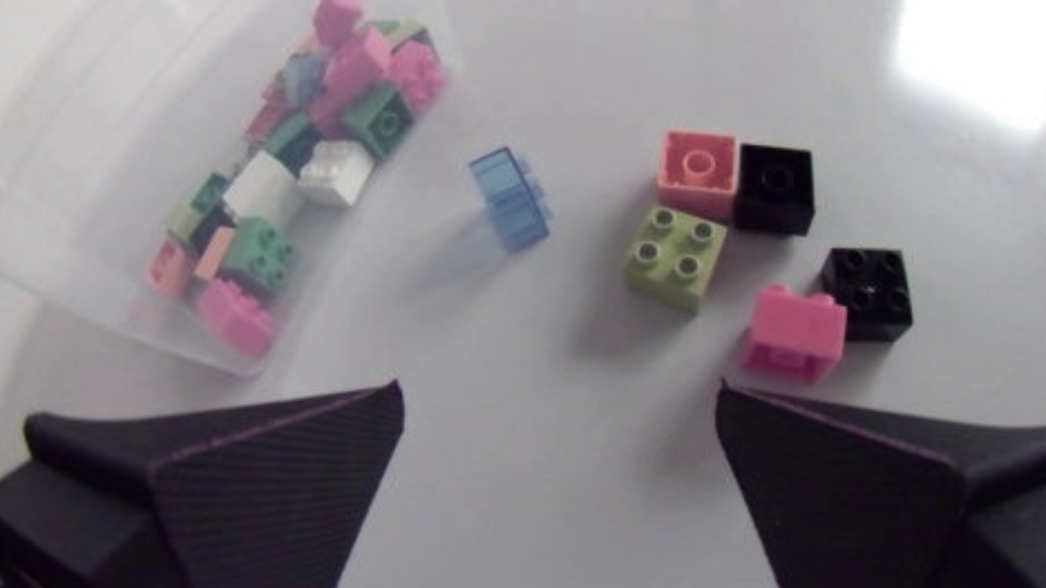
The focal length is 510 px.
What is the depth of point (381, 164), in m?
0.271
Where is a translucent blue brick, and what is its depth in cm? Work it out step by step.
Position in the image: (501, 171)
Endpoints: (492, 152), (533, 242)
Span in pixels = √((533 − 492)² + (242 − 152)²) = 99 px
True span ≈ 4.3 cm
Distance from the camera = focal length × true span ÷ span in pixels = 510 × 4.3 ÷ 99 = 22.2 cm
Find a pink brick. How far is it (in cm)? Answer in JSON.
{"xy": [799, 325], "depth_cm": 15.2}
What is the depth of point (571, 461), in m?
0.178
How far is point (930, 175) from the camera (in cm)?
19.6
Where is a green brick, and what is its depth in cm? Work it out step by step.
Position in the image: (671, 260)
Endpoints: (657, 298), (688, 216)
Span in pixels = √((688 − 657)² + (298 − 216)²) = 88 px
True span ≈ 3.4 cm
Distance from the camera = focal length × true span ÷ span in pixels = 510 × 3.4 ÷ 88 = 19.7 cm
